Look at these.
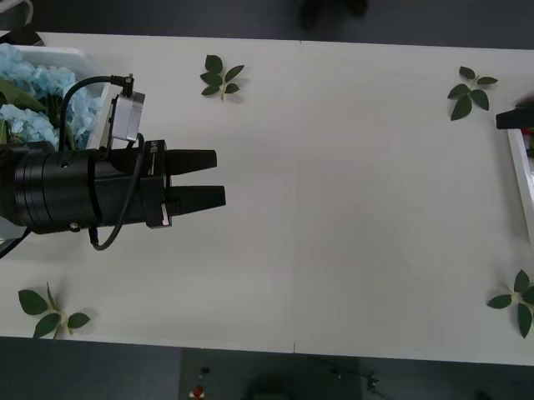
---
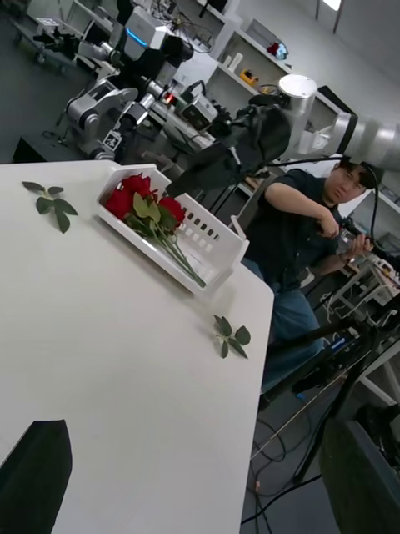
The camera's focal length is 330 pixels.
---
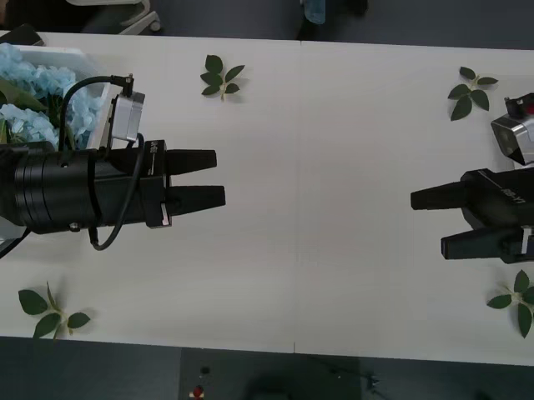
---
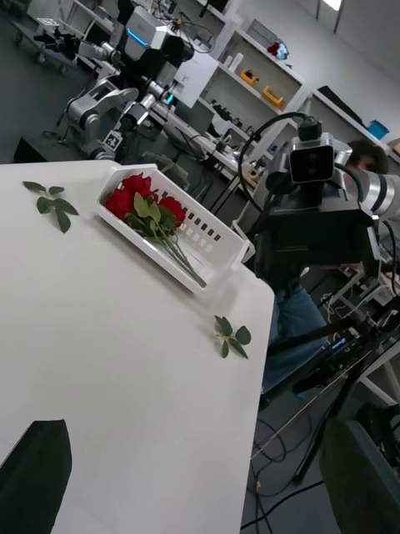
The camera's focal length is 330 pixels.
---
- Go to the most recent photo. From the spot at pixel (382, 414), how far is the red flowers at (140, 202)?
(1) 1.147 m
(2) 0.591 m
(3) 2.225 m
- 3
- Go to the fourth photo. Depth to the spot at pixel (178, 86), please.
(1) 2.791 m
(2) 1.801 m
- 1
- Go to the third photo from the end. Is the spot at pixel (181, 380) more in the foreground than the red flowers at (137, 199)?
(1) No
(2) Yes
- 2
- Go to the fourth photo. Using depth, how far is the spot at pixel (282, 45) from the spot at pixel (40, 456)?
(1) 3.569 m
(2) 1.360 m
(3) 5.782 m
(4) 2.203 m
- 3
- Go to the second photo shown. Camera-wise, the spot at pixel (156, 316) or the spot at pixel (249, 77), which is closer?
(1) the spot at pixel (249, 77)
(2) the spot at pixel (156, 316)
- 2
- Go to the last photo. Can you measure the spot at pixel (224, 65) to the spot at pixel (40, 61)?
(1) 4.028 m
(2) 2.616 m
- 2
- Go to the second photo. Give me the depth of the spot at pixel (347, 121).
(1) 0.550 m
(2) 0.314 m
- 1
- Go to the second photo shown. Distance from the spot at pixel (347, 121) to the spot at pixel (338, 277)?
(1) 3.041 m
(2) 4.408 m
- 2
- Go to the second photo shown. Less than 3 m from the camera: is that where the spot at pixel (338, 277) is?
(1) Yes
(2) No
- 2
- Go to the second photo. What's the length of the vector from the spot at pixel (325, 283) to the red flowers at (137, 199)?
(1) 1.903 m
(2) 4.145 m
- 2
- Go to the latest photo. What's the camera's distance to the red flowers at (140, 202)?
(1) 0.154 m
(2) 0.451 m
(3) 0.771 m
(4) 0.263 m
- 3
